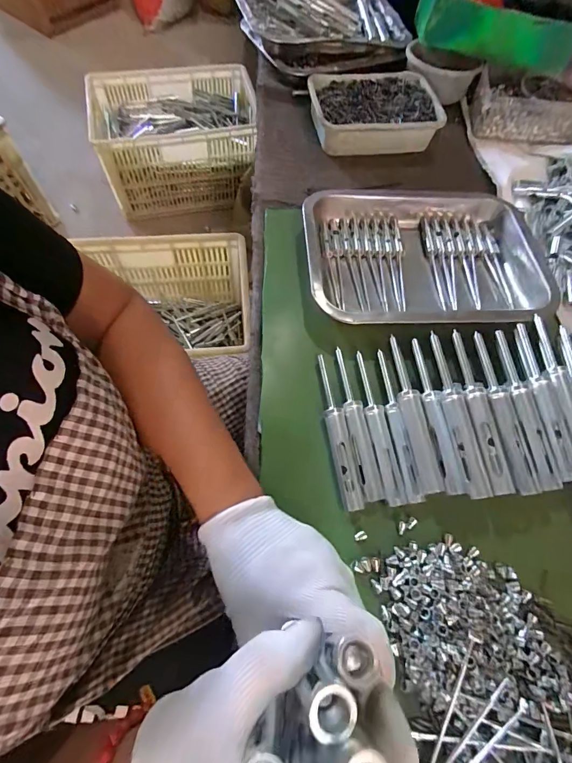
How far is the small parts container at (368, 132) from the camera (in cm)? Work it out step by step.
Edge pixels: (311, 117), (444, 111)
True span ≈ 19.5 cm
Apparent span = √((444 - 311)² + (117 - 111)²) = 133 px
Focal length ≈ 380 px
Depth = focal length · true span / apparent span = 380 · 19.5 / 133 = 55.7 cm
